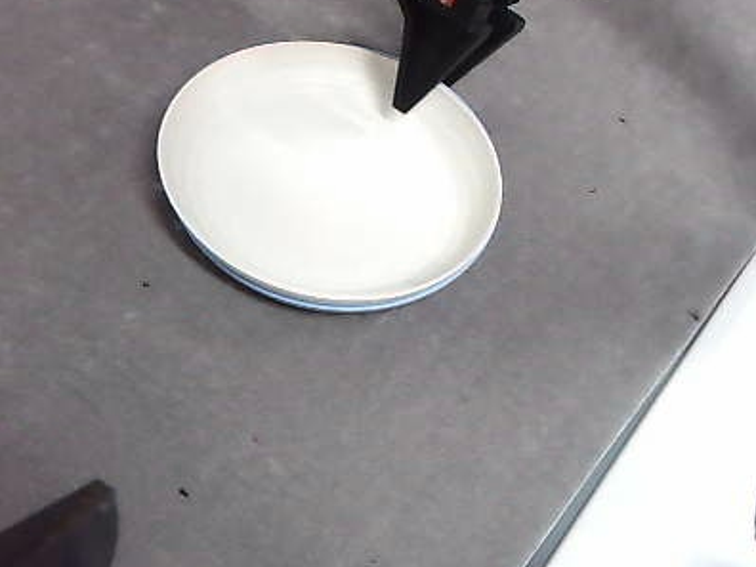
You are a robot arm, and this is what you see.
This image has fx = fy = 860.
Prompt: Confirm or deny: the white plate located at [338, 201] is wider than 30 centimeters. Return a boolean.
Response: False

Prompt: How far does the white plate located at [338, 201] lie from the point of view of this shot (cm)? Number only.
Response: 52.4

